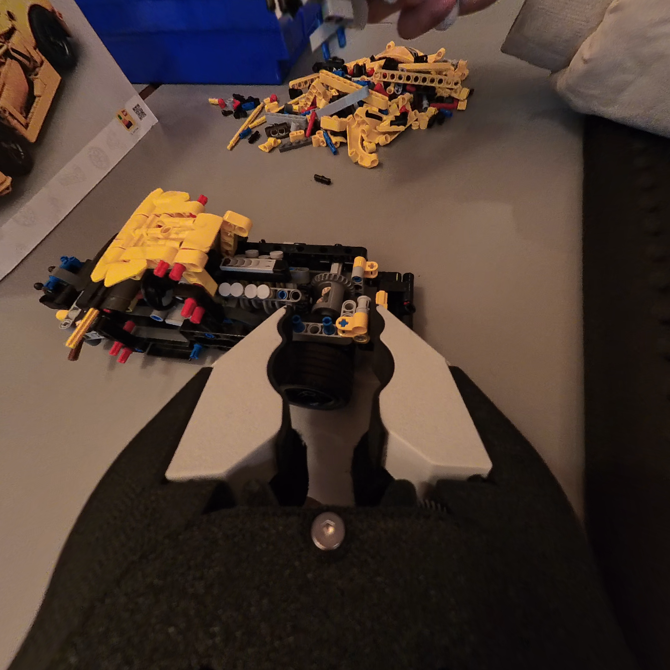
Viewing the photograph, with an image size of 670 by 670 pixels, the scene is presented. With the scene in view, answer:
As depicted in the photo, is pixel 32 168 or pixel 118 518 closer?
pixel 118 518

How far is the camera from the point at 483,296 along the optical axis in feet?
0.617

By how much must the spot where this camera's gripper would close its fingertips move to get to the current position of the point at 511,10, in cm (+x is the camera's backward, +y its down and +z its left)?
(-22.7, -42.4, -23.9)

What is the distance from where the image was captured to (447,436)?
7.1 cm

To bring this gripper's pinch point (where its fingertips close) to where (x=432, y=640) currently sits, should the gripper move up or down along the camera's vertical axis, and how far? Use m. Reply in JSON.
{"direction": "down", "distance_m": 0.056}

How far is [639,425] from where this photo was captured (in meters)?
0.129

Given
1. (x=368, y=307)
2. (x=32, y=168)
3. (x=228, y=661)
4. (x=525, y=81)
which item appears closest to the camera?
(x=228, y=661)

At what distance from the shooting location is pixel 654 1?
0.171 m

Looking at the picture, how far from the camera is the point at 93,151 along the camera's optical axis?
287 millimetres

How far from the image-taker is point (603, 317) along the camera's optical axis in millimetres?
162

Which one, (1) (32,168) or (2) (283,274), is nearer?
(2) (283,274)

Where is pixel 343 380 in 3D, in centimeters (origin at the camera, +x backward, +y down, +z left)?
(-14.0, 2.3, -0.4)

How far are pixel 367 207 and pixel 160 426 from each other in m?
0.223

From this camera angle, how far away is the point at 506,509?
56 mm

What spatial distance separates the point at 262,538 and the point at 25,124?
38.2 cm

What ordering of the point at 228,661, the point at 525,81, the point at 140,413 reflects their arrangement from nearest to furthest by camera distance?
1. the point at 228,661
2. the point at 140,413
3. the point at 525,81

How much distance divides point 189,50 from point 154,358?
39.1 centimetres

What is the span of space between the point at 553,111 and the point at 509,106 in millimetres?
40

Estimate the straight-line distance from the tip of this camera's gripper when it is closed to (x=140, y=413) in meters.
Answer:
0.138

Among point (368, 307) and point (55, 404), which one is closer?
point (368, 307)

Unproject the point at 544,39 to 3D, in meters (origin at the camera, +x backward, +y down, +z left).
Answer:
(-0.222, -0.233, -0.166)

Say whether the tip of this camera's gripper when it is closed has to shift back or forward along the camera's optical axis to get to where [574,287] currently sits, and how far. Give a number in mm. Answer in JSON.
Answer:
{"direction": "forward", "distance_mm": 32}

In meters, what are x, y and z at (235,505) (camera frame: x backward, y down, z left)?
(-0.067, 0.040, 0.023)

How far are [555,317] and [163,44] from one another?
1.685 feet

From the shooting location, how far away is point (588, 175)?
22.1 centimetres

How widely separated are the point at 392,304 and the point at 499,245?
0.102 m

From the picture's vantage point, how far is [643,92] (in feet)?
0.647
